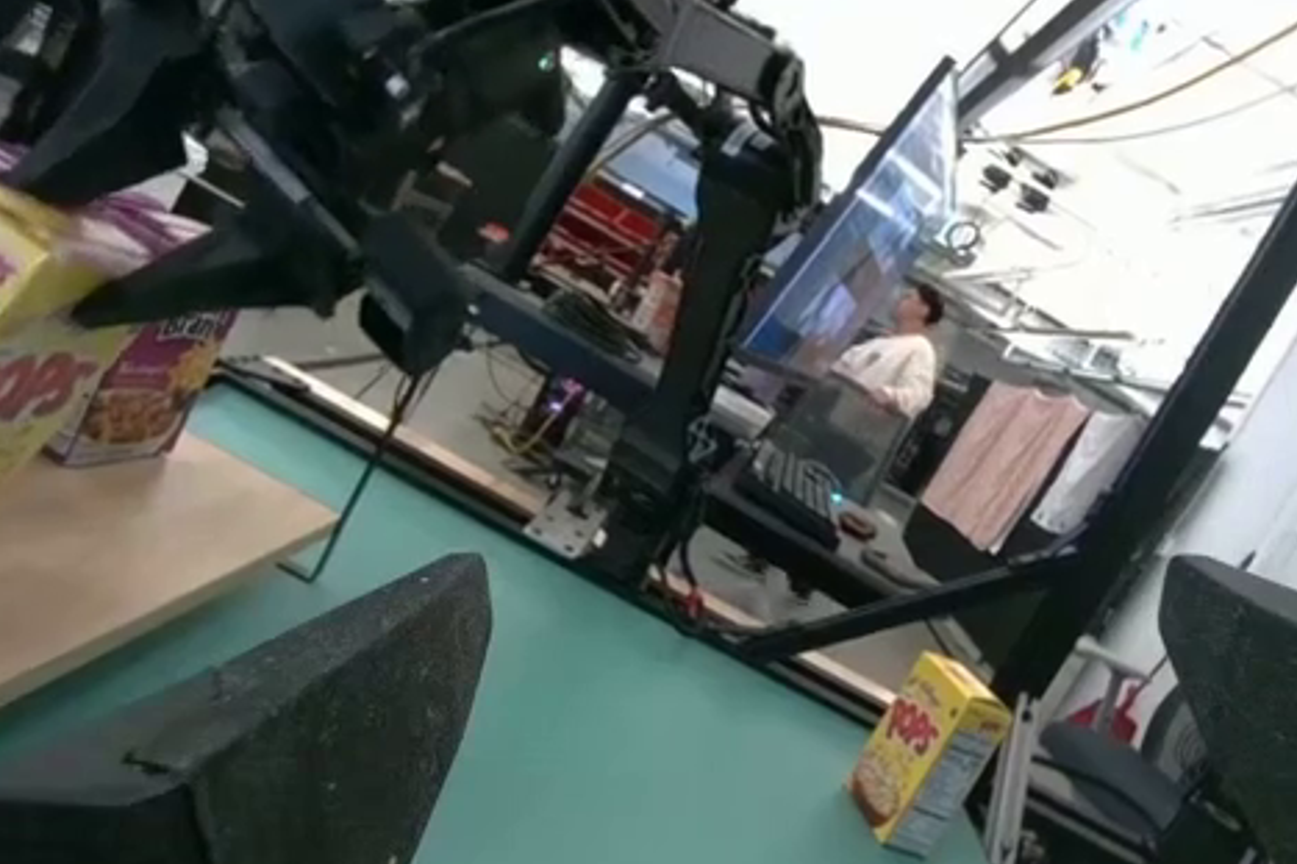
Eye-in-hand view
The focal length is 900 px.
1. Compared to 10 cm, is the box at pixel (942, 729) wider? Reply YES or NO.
NO
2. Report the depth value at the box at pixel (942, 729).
From the lens, the box at pixel (942, 729) is about 57.8 cm away.
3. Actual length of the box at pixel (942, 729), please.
In real life, the box at pixel (942, 729) is about 12.5 cm long.
